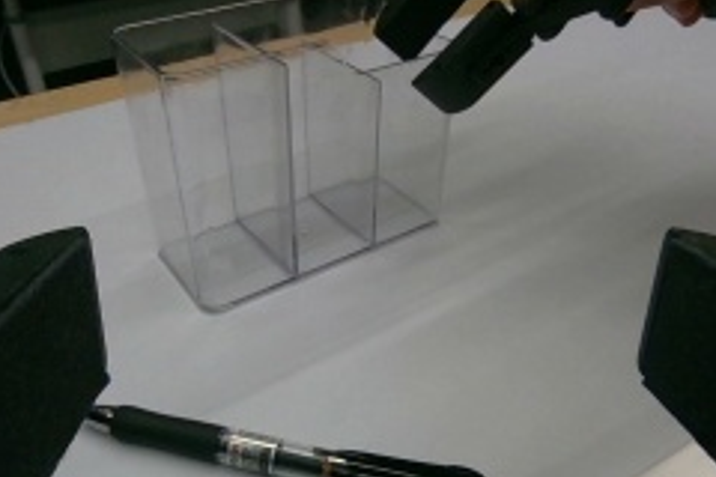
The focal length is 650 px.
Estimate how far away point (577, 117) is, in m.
0.41
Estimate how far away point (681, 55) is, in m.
0.50
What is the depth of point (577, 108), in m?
0.42
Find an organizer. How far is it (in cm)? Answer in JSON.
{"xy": [290, 132], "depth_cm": 24.0}
